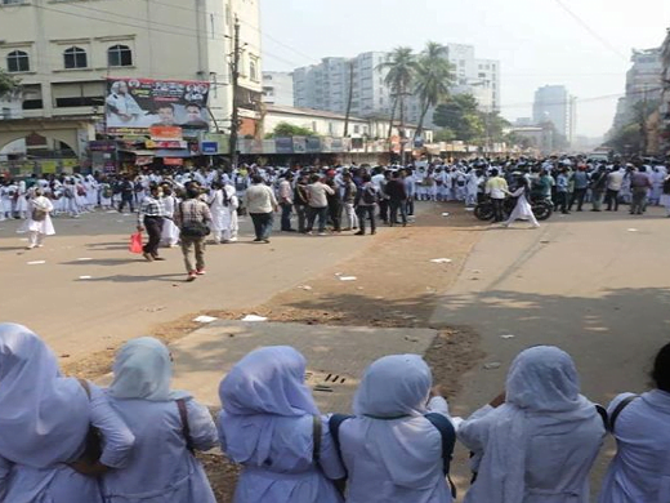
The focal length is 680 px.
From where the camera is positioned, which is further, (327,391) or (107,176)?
(107,176)

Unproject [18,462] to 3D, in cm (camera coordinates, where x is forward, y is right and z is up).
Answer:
(255, -122, -81)

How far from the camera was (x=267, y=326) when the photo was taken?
7.12m

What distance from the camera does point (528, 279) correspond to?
385 inches

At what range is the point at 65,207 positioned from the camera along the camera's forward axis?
23.3 m

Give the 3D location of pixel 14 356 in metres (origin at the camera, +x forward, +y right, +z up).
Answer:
(2.46, -1.19, -0.39)

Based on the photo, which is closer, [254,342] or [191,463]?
[191,463]

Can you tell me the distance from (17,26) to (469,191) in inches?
1370

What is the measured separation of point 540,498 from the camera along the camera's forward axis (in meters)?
2.62

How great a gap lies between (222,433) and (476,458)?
1035 mm

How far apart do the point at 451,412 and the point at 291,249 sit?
8735 millimetres

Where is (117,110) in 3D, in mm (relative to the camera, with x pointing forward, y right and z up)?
(33680, -10994, 7146)

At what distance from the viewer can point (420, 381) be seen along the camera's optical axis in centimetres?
246

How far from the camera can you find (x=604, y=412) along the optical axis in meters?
2.76

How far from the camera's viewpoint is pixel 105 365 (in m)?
6.09

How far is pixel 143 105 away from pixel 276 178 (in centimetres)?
1380

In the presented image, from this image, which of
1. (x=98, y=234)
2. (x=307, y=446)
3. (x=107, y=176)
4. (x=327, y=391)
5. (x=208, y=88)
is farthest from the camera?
(x=208, y=88)

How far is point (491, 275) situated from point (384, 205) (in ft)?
26.7

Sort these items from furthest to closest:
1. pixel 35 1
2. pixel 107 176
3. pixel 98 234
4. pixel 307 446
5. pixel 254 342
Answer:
pixel 35 1 → pixel 107 176 → pixel 98 234 → pixel 254 342 → pixel 307 446

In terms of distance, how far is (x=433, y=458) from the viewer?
8.08 ft

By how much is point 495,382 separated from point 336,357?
1.39 meters

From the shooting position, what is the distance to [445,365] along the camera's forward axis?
19.5 feet

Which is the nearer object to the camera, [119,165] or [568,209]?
[568,209]
